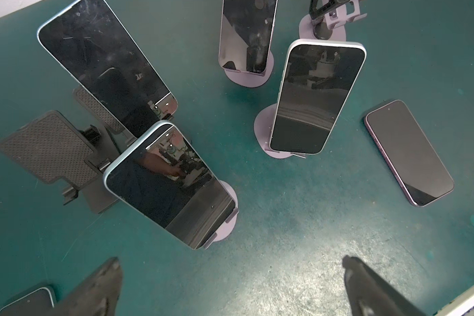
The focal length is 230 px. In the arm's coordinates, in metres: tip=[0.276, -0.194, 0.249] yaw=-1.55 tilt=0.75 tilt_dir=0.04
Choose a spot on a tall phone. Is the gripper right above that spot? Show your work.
Tall phone: at (105, 63)
Going straight down, the gripper lands at: (231, 231)
Offset right in the picture ≈ -0.133 m
Offset up in the picture ≈ 0.167 m
Picture right, in the arm's axes = (cos(yaw), sin(yaw)) = (cos(-1.55), sin(-1.55)) = (0.021, -1.000)
Picture up, in the arm's axes = (-sin(yaw), cos(yaw)) = (1.000, 0.021)
Move = offset right * picture right + offset up * picture up = -0.133 * (0.021, -1.000) + 0.167 * (1.000, 0.021) = (0.164, 0.137) m
Target = tip + move = (0.276, -0.194) + (0.164, 0.137) = (0.440, -0.057) m
Distance to move = sqrt(0.164^2 + 0.137^2) = 0.214 m
Lined up (within 0.02 m)? 0.214 >= 0.02, so no
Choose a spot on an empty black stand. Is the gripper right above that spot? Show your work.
Empty black stand: at (48, 148)
Going straight down, the gripper lands at: (231, 231)
Offset right in the picture ≈ -0.205 m
Offset up in the picture ≈ 0.089 m
Picture right, in the arm's axes = (cos(yaw), sin(yaw)) = (cos(-1.55), sin(-1.55)) = (0.021, -1.000)
Picture up, in the arm's axes = (-sin(yaw), cos(yaw)) = (1.000, 0.021)
Move = offset right * picture right + offset up * picture up = -0.205 * (0.021, -1.000) + 0.089 * (1.000, 0.021) = (0.085, 0.207) m
Target = tip + move = (0.276, -0.194) + (0.085, 0.207) = (0.361, 0.013) m
Distance to move = sqrt(0.085^2 + 0.207^2) = 0.224 m
Lined up (within 0.02 m)? 0.224 >= 0.02, so no
